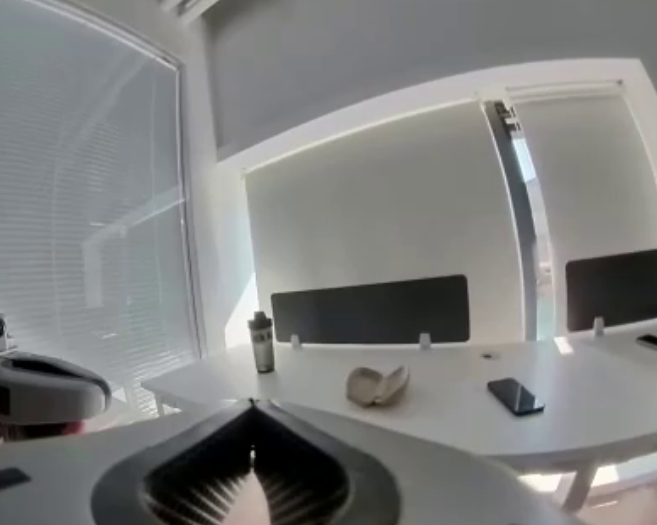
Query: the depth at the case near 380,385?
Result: Maybe 64.3 centimeters.
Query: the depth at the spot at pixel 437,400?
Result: Maybe 55.6 centimeters.
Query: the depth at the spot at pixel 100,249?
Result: Maybe 63.6 centimeters.
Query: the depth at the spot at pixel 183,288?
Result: Maybe 96.4 centimeters.
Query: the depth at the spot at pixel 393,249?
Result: Maybe 113.6 centimeters.
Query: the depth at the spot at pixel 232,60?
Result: Maybe 125.7 centimeters.
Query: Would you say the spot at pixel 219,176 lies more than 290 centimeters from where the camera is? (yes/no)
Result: No.
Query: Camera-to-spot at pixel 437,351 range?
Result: Roughly 87.8 centimeters from the viewpoint.
